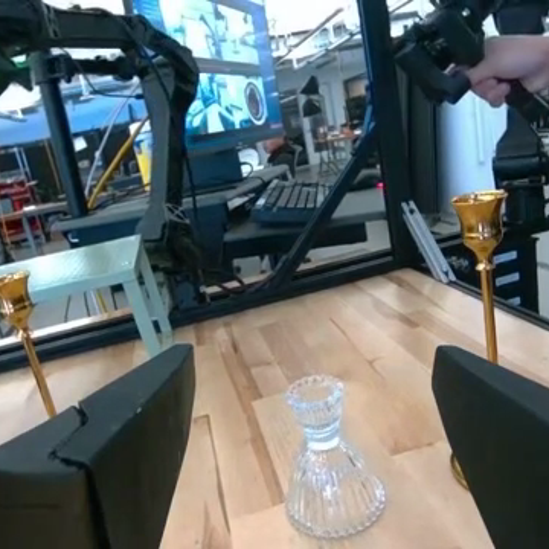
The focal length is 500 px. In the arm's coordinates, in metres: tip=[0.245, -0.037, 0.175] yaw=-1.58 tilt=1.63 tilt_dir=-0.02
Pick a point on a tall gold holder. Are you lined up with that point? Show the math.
Tall gold holder: pixel (8, 288)
Where the gripper would land if lowered straight down: below the picture
Error right in the picture ≈ -0.197 m
Error up in the picture ≈ 0.216 m
Picture right, in the arm's axes = (cos(yaw), sin(yaw)) = (cos(-1.58), sin(-1.58)) = (-0.009, -1.000)
Picture up, in the arm's axes = (-sin(yaw), cos(yaw)) = (1.000, -0.009)
Move = error right × picture right + error up × picture up = -0.197 × (-0.009, -1.000) + 0.216 × (1.000, -0.009) = (0.218, 0.195) m
Target = tip + move = (0.245, -0.037) + (0.218, 0.195) = (0.463, 0.158) m
Length of the move = √(0.218² + 0.195²) = 0.292 m
Lined up (within 0.02 m)? 0.292 ≥ 0.02, so no
